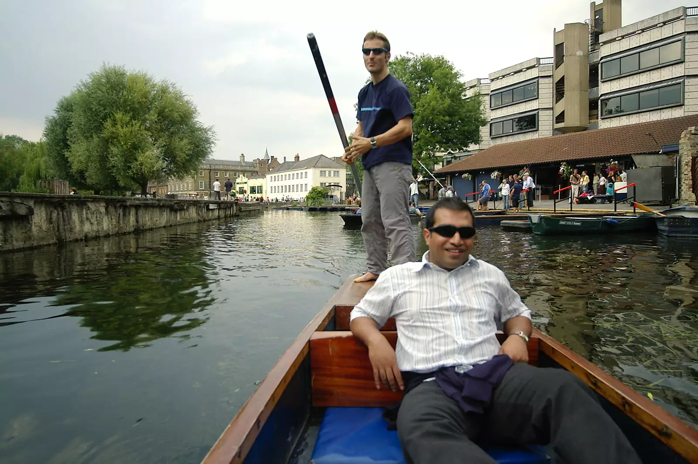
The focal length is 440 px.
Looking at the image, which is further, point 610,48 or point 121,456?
point 610,48

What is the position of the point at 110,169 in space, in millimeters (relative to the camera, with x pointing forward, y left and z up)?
(28281, 15280, 3998)

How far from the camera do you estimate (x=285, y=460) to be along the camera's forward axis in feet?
5.37

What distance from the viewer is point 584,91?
100ft

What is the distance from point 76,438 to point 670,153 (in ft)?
83.6

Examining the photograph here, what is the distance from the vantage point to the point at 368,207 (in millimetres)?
3600

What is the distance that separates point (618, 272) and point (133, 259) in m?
8.91

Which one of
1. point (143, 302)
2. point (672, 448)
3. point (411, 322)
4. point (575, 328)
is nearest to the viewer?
point (672, 448)

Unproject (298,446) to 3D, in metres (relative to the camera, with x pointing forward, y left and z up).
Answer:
(1.76, 0.20, -0.85)

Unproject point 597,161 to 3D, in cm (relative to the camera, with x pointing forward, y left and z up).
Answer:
(2520, -1416, 401)

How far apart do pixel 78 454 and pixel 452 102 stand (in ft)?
115

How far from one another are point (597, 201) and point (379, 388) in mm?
24317

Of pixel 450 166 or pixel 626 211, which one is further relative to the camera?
pixel 450 166

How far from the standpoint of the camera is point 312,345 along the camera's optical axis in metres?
2.00

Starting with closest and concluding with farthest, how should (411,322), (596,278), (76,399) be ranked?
(411,322)
(76,399)
(596,278)

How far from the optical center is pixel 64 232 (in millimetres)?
12242

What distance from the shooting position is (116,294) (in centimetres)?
561

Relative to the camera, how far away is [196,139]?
102 feet

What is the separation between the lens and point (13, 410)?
2.64 m

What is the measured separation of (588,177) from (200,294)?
2234 centimetres

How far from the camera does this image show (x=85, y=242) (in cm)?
1289

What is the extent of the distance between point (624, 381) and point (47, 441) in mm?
3471

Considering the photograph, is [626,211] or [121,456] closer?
[121,456]
